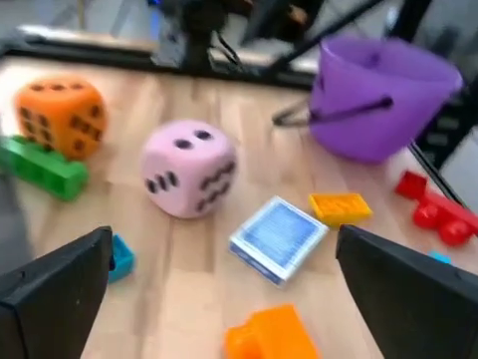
Which edge of the photo, right or left, is the long green plastic brick seen at [18, 156] nearer to?
Answer: left
If you listed the objects in the order a Hebrew reader scans a line, which comes first, the pink die seen at [188, 150] or the orange dotted die seen at [60, 106]?
Answer: the pink die
With pixel x growing to the right, is the small blue plastic brick seen at [121, 252]'s x-coordinate larger or smaller than the gripper's in the camera image?
Answer: smaller
In a Cartesian frame with y pointing up over the image, would subtracting the y of the long green plastic brick seen at [18, 156] from the y of the small blue plastic brick seen at [121, 252] give a negative or positive number?
Answer: negative
If the camera were pointing due south, would the pink die seen at [188, 150] be east or west of the long green plastic brick seen at [18, 156]?
Answer: west
For someone standing in front of the camera and facing it, is the small blue plastic brick seen at [121, 252] to their left or right?
Answer: right
